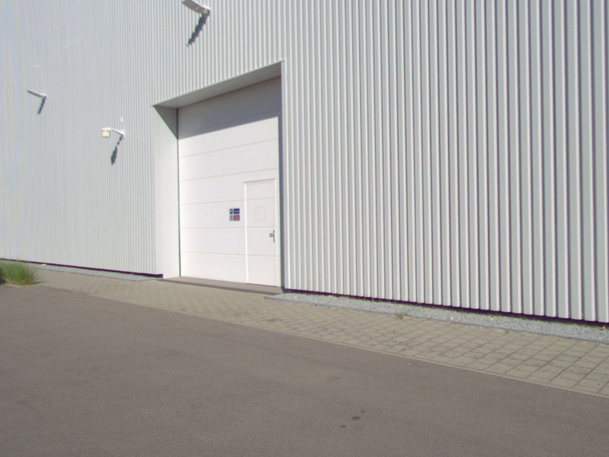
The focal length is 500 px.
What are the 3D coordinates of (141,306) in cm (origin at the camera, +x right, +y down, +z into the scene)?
(-285, 133, 919)

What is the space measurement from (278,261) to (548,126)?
20.5 feet

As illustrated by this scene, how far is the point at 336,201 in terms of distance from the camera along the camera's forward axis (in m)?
8.65

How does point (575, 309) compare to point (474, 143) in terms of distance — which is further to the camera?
point (474, 143)

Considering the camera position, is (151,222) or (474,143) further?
(151,222)

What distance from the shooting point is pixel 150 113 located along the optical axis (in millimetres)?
13284

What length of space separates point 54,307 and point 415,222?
6842 millimetres

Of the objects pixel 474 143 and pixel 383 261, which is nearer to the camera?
pixel 474 143

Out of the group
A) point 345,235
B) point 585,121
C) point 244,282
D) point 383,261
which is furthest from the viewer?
point 244,282

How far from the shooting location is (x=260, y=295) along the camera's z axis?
9914mm

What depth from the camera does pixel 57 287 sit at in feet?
41.8

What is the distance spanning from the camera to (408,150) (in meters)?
7.54

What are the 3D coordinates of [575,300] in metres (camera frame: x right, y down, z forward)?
(3.26, 0.85, 5.83)

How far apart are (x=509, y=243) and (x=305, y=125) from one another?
434cm

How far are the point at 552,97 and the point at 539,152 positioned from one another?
2.18ft

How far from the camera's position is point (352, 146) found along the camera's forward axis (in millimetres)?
8339

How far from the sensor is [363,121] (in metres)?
8.15

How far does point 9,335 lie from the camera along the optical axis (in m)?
7.48

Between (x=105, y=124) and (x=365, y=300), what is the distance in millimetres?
10584

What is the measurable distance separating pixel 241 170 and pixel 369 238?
15.1 feet

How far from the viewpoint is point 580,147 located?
570cm

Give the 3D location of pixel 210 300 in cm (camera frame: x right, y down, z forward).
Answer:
(-172, 131, 959)

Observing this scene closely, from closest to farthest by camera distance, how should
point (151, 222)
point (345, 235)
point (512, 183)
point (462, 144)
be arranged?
1. point (512, 183)
2. point (462, 144)
3. point (345, 235)
4. point (151, 222)
